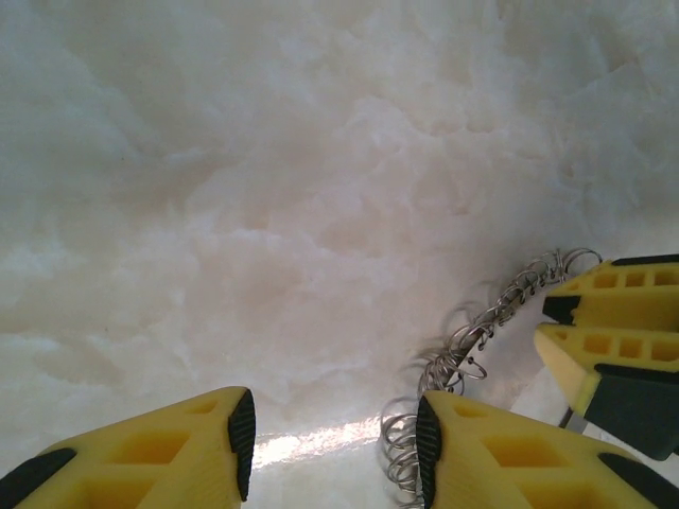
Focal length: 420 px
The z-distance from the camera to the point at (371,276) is 20 cm.
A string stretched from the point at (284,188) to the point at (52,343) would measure 11 cm.
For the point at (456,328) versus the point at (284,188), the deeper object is the point at (456,328).
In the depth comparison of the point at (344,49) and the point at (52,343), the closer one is the point at (52,343).
